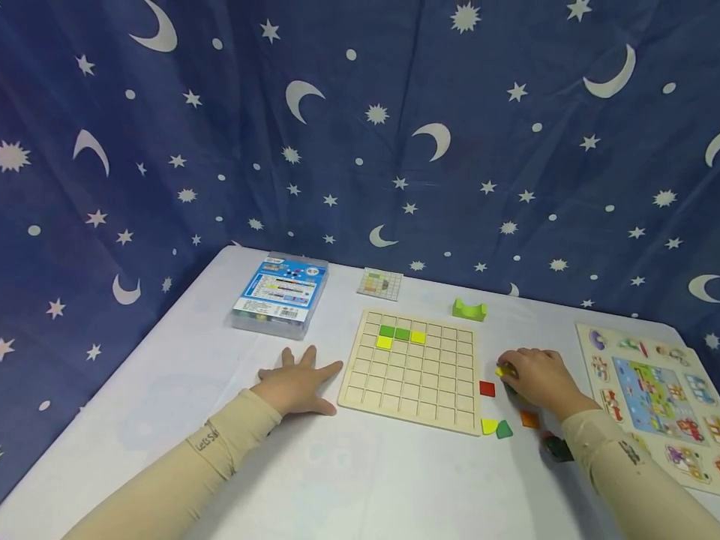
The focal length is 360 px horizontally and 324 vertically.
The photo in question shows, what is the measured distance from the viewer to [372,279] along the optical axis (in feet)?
2.57

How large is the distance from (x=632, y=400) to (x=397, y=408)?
409 mm

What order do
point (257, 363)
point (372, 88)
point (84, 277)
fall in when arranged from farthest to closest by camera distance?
point (257, 363) > point (372, 88) > point (84, 277)

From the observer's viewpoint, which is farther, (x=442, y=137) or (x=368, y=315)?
(x=368, y=315)

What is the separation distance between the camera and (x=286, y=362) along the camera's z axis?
1.857ft

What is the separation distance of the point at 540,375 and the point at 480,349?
0.15m

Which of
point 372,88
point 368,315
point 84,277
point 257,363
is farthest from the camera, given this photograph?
point 368,315

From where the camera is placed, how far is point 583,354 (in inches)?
26.42

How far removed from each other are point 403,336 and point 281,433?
274 mm

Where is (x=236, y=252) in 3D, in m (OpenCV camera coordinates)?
(-0.287, -0.044, 0.832)

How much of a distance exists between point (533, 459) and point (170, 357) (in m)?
0.59

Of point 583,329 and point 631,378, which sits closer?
point 631,378

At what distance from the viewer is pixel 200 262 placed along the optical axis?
2.519 ft

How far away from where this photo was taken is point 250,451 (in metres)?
0.40

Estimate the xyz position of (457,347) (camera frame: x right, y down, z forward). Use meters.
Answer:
(0.179, 0.157, 0.657)

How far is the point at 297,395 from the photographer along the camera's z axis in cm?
44.6

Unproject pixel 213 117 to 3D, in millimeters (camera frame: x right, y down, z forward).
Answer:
(-242, -280, 596)

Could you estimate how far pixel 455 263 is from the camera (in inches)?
30.09

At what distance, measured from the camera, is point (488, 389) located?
1.954 feet

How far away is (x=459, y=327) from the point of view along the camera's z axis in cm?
69.3

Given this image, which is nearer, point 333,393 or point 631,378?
point 333,393

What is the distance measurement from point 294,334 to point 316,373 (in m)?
0.14

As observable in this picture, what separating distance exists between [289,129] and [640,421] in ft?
2.54
